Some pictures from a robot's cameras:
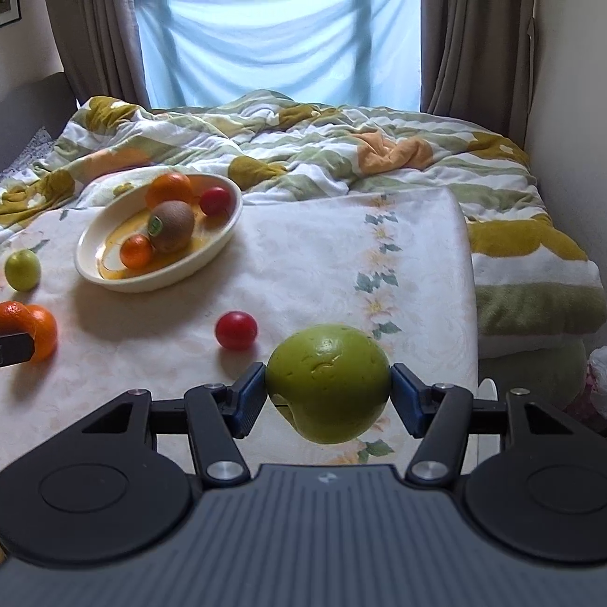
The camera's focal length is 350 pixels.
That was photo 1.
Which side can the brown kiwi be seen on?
left
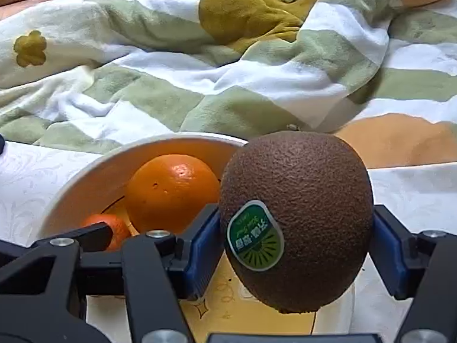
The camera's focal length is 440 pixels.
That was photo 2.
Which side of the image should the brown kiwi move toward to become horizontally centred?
left
